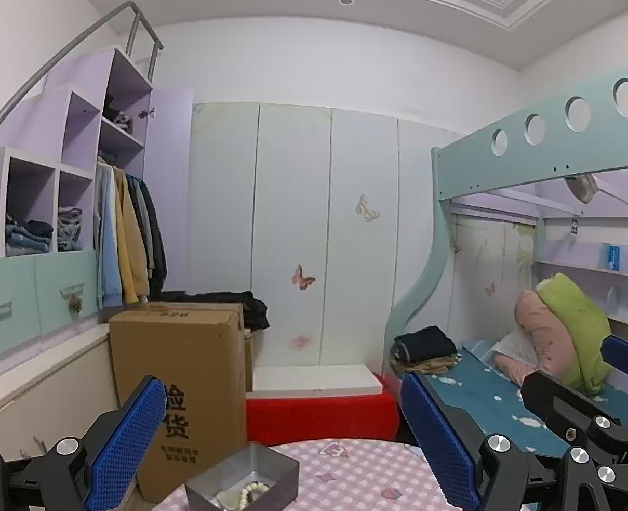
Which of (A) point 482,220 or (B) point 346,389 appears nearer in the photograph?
(B) point 346,389

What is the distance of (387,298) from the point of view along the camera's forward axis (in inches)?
70.55

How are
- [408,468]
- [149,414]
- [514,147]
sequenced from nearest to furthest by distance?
[149,414] < [408,468] < [514,147]

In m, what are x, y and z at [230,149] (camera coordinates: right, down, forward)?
(-0.438, -0.584, 1.639)

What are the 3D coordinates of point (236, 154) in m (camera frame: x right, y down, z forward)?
(-0.407, -0.552, 1.645)

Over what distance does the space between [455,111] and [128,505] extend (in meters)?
2.776

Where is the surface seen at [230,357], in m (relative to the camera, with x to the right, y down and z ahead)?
(-0.263, 0.325, 0.964)

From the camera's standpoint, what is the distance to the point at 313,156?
1.707 meters

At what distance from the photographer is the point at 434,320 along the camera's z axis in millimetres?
1827

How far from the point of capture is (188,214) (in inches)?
63.69

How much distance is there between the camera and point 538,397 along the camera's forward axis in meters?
0.104

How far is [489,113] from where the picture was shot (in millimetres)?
1886

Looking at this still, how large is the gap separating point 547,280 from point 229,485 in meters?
1.772

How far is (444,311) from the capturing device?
183.7 cm

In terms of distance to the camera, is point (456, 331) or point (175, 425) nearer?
point (175, 425)

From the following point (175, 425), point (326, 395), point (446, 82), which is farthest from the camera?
point (446, 82)

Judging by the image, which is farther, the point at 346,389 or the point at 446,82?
the point at 446,82

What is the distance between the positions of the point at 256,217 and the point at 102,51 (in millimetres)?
1171

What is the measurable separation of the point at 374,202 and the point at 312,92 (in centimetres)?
73.5

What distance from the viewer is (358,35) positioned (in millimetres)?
1736

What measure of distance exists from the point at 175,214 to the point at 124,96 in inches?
31.28

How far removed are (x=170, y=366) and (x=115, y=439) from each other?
100.6 centimetres

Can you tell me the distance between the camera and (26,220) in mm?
737
